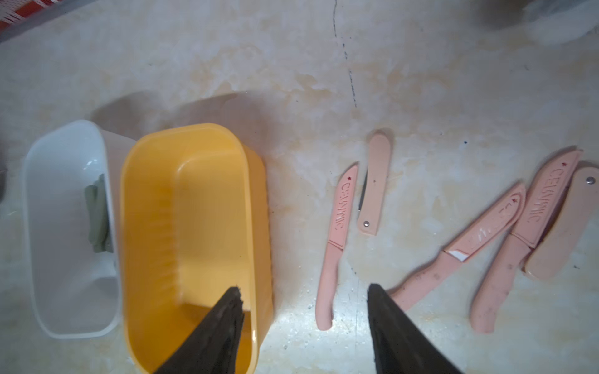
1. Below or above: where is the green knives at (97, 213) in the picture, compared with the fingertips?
Above.
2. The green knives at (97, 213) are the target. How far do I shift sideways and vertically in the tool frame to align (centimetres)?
32.0 to the left, 9.7 down
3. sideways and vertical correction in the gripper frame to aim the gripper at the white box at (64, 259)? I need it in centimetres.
35.1 to the left, 14.4 down
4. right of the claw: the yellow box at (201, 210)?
No.
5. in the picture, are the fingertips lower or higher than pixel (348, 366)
Higher.
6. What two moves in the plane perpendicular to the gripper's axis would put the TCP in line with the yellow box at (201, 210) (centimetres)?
13.8 to the left, 7.1 down
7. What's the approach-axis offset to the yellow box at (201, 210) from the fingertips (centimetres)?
17.9
